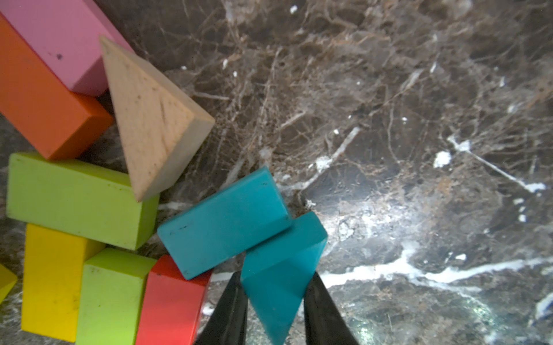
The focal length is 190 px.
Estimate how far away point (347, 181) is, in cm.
10.5
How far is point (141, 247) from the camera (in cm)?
11.0
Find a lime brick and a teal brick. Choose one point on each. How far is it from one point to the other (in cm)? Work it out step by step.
Lime brick: at (73, 197), depth ≈ 8.8 cm
Teal brick: at (281, 262), depth ≈ 8.1 cm
Gap in the image plane ≈ 9.8 cm
Depth gap = 8.8 − 8.1 = 0.7 cm
Total distance = √(gap in the image plane² + depth gap²) = √(9.8² + 0.7²) = 9.8 cm
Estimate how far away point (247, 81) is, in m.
0.096
